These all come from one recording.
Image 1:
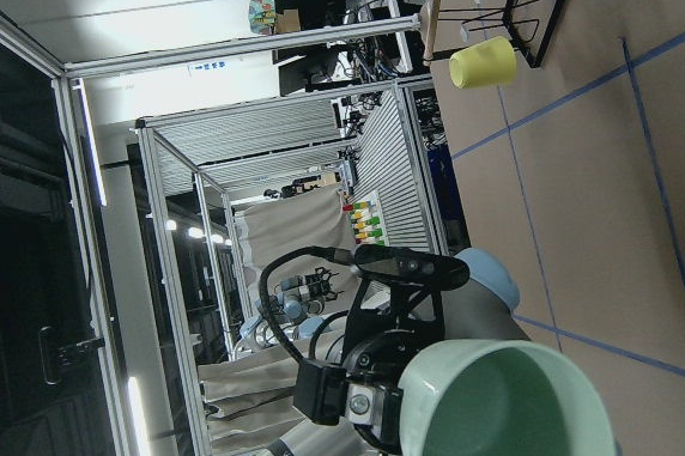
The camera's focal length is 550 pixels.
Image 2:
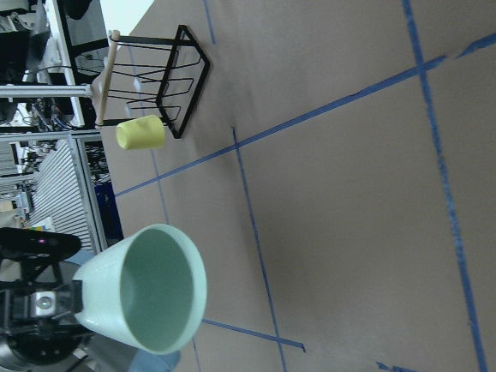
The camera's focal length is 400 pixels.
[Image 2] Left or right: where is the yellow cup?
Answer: left
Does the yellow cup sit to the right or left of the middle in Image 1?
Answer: right
